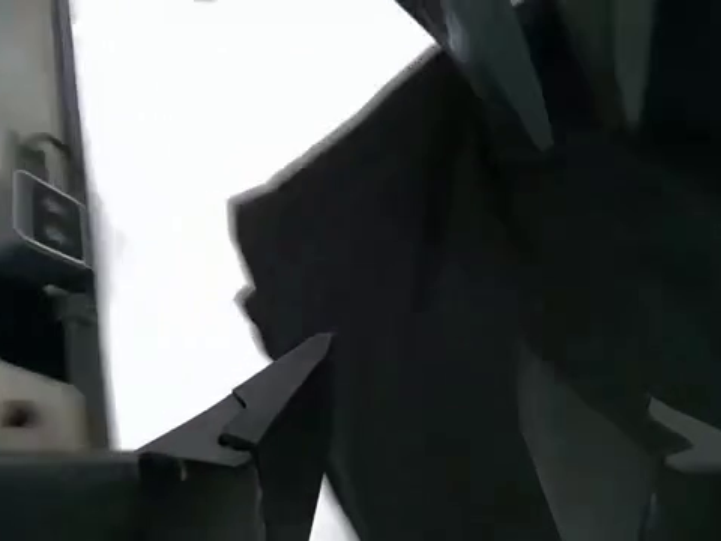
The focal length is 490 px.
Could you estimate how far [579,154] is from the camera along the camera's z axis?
19.9 cm

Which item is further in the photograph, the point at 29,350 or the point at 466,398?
the point at 29,350

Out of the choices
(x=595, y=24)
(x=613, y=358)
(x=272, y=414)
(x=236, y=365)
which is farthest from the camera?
(x=236, y=365)

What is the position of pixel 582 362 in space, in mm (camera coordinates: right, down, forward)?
(83, 35, 179)

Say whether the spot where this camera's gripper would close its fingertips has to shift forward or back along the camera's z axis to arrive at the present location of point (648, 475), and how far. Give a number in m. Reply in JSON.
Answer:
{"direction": "back", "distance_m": 0.050}

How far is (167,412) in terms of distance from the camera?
0.244 metres

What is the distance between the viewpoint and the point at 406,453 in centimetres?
19.6

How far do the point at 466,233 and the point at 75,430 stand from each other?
0.217 m

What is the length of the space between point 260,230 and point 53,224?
11.2cm

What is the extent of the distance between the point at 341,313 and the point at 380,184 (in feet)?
0.214

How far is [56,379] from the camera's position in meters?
0.264

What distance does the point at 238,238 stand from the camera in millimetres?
262

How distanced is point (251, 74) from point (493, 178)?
7.17 inches

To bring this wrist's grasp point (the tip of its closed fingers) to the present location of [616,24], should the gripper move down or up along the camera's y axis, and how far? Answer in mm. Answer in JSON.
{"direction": "up", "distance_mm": 80}

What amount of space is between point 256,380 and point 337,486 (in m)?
0.143

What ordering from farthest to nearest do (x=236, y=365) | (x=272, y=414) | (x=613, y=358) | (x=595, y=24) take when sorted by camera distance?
(x=236, y=365)
(x=613, y=358)
(x=595, y=24)
(x=272, y=414)

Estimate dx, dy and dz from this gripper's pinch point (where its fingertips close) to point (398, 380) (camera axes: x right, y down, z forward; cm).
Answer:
(0.2, 2.8, 9.7)

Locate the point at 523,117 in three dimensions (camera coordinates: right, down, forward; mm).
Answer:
(42, -40, 125)

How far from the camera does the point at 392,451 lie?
0.650 feet

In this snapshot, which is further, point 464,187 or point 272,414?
point 464,187

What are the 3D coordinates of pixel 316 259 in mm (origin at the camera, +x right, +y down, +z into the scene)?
(-21, -5, 239)

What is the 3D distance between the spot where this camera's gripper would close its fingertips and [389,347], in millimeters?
103

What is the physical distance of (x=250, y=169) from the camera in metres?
0.288

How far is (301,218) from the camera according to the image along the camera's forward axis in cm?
24.9

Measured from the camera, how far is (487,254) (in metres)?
0.205

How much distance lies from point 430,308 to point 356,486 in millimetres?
80

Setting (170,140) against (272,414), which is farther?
(170,140)
